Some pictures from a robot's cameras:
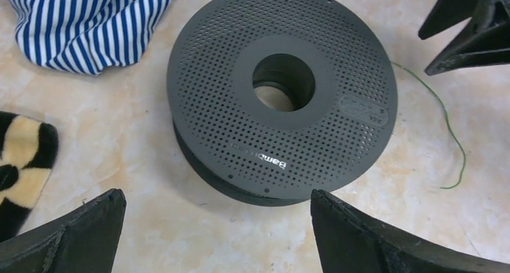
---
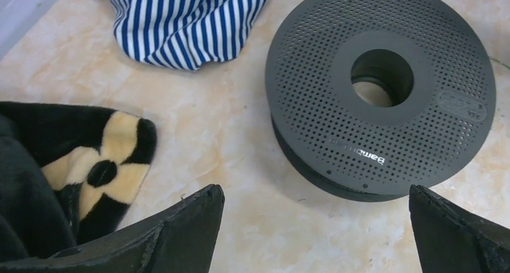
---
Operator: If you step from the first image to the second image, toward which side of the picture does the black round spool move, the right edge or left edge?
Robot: Right edge.
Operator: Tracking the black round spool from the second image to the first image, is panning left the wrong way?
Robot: No.
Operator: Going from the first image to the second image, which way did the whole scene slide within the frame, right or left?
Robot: Right.
